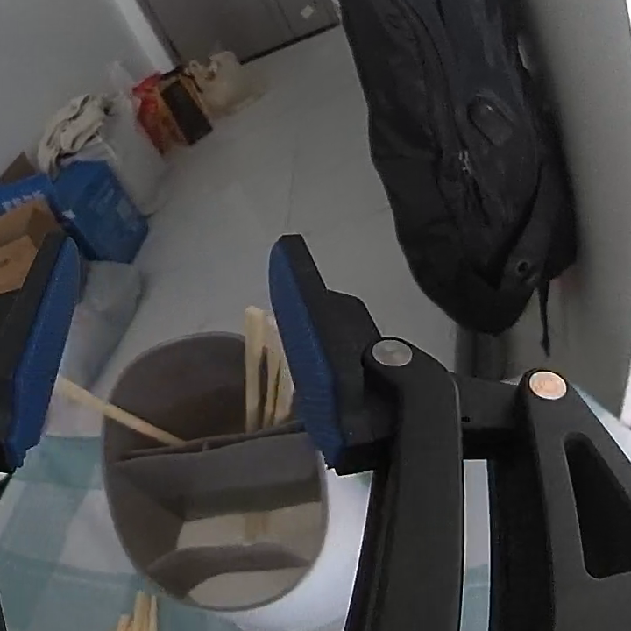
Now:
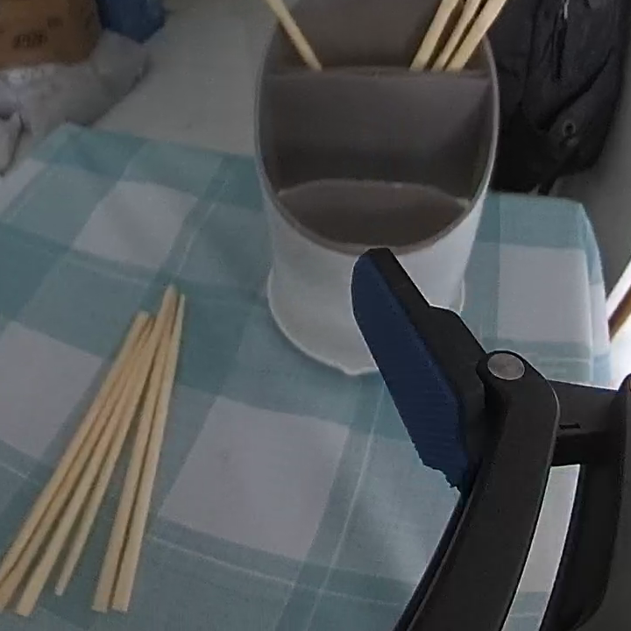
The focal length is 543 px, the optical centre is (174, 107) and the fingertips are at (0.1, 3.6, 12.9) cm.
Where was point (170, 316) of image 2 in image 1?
[144, 614]
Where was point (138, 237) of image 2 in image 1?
[111, 544]
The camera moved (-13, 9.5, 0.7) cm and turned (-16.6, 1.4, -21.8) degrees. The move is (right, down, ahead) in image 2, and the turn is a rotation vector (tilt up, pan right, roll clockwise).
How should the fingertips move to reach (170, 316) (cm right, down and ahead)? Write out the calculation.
Same point in image 1: (144, 614)
Lens distortion: too large to triangulate
Depth by eye ~ 30.5 cm
Right of the camera ~ -0.3 cm
Down from the camera ~ 12.4 cm
Offset = (right, down, depth) - fingertips = (-0.3, 12.4, 30.5) - (0.1, 3.6, 12.9) = (-0.4, 8.8, 17.6) cm
Would the fingertips close on that exact spot? no
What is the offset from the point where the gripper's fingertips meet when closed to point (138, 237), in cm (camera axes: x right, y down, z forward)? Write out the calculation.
Same point in image 1: (111, 544)
Lens distortion: too large to triangulate
Depth by eye ~ 36.8 cm
Right of the camera ~ -2.5 cm
Down from the camera ~ 9.0 cm
Offset = (right, down, depth) - fingertips = (-2.5, 9.0, 36.8) - (0.1, 3.6, 12.9) = (-2.6, 5.4, 23.9) cm
Would the fingertips close on that exact spot? no
